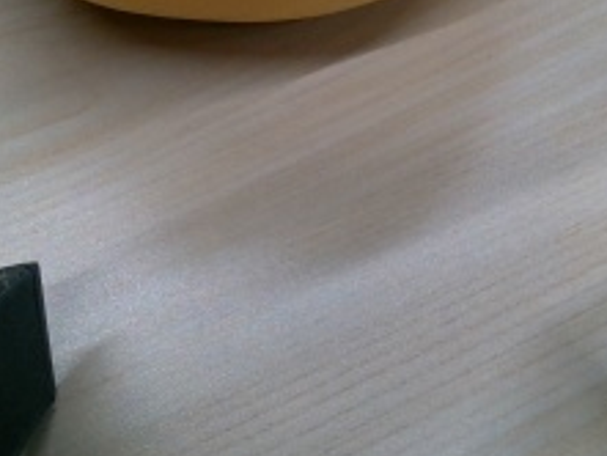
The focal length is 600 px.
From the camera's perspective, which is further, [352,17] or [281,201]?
[352,17]

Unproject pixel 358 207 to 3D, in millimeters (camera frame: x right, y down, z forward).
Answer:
(11, -4, 118)

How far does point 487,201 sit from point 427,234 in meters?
0.015

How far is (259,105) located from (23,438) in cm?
7.9

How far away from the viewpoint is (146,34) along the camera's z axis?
0.451ft

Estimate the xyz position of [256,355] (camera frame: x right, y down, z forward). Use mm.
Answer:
(-8, 23, 104)

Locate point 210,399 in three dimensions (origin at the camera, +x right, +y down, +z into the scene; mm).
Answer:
(-16, 29, 100)

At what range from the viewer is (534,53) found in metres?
0.135

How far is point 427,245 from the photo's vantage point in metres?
0.115

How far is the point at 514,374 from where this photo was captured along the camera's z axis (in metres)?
0.103

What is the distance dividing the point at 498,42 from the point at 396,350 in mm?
76

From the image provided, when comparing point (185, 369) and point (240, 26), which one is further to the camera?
point (240, 26)

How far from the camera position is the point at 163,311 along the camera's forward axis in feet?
0.352

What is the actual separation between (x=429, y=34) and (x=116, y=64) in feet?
0.231

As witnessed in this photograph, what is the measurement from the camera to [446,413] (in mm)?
100

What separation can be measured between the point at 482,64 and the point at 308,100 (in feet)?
0.130

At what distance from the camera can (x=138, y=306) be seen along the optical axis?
0.108 m

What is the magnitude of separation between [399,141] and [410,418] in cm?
5.6

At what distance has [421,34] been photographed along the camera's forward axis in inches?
5.41

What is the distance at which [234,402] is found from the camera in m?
0.100

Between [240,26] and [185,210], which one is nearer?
[185,210]
